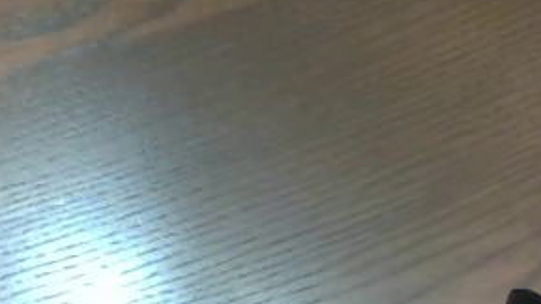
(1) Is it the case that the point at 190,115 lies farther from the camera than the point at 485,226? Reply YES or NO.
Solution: NO
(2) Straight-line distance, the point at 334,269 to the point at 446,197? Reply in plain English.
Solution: approx 6.3 cm
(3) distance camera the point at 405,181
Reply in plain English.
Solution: I'd estimate 29.5 cm.
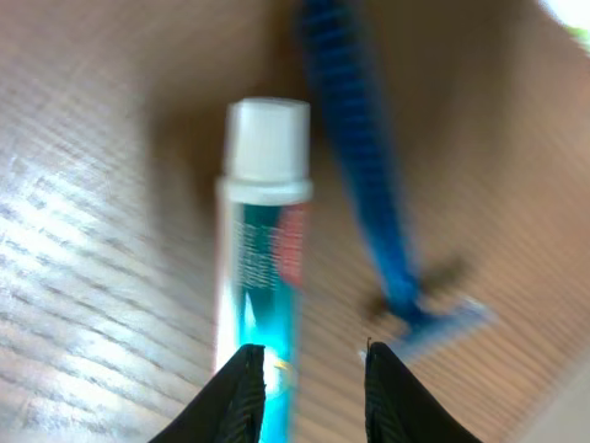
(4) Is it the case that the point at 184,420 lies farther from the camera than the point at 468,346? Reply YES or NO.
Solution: NO
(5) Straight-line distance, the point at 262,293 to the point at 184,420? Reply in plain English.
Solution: approx 5.1 cm
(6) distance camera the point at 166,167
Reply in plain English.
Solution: I'd estimate 11.3 cm.
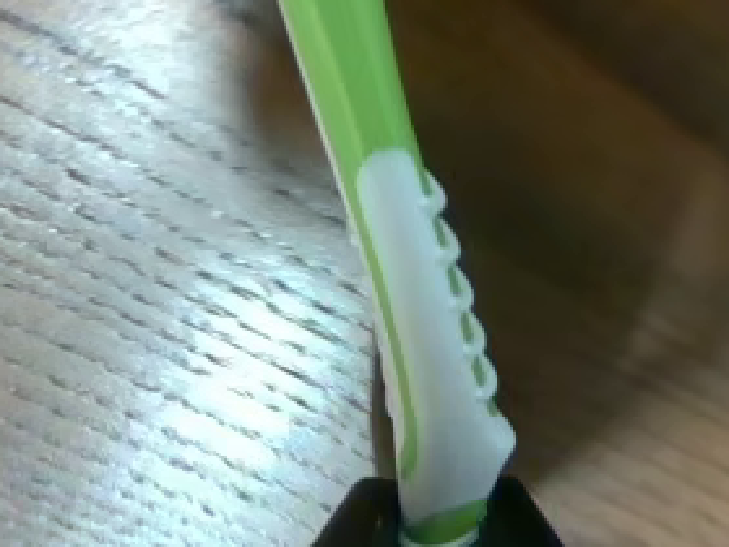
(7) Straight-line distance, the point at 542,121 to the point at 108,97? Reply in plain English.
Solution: approx 3.9 cm
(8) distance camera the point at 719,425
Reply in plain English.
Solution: I'd estimate 9.3 cm.
